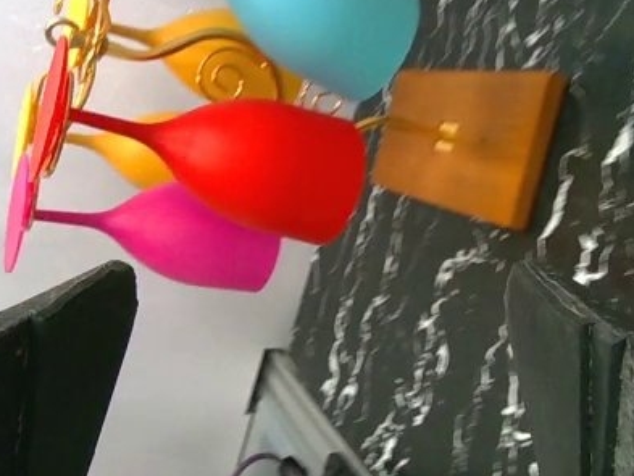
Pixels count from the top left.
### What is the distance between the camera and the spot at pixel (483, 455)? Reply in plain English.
Maybe 0.48 m.

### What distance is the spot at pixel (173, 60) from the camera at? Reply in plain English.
Close to 0.46 m.

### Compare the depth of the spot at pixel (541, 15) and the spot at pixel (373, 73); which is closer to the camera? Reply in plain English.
The closer one is the spot at pixel (373, 73).

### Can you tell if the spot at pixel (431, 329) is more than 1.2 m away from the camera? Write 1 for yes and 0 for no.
0

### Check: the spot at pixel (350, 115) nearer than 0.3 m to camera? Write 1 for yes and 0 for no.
0

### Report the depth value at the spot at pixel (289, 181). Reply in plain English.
Estimated at 0.35 m.

